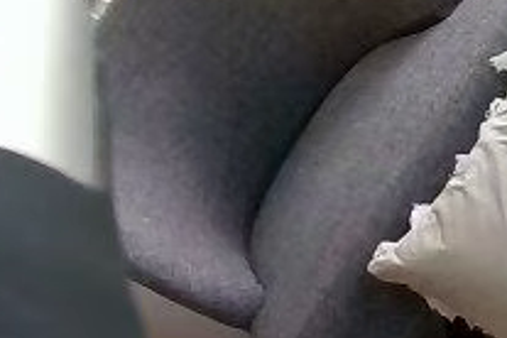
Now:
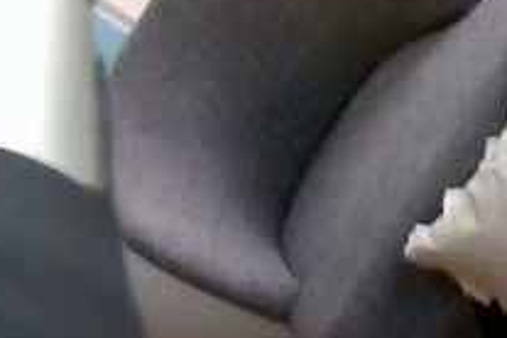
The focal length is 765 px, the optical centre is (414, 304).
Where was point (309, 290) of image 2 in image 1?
[273, 299]
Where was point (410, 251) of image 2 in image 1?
[374, 266]
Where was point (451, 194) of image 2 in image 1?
[418, 210]
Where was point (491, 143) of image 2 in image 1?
[460, 159]
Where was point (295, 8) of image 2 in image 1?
[268, 3]
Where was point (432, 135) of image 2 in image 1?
[401, 147]
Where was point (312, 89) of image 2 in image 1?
[284, 86]
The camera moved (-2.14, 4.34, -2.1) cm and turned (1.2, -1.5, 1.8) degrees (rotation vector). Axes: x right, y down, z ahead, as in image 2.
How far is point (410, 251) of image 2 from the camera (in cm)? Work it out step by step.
Match in image 1: (374, 266)
Lens distortion: small
With the camera's turn undone = (374, 266) rotated by (-1.2, 1.5, -1.8) degrees = (393, 283)
Parallax in y = 283 - 251 = 32 px
Pixels from centre = 283 - 304 = -21 px
Depth = (focal length · move down - pixels from centre · move ahead) / parallax = (765 · 4.34 - (-21) · (-2.1)) / 32 = (3320.1 - 44.1) / 32 = 3276 / 32 = 102.4 cm
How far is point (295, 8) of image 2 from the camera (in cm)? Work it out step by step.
Match in image 1: (268, 3)
Lens distortion: too large to triangulate
Estimated depth ≈ 148.7 cm
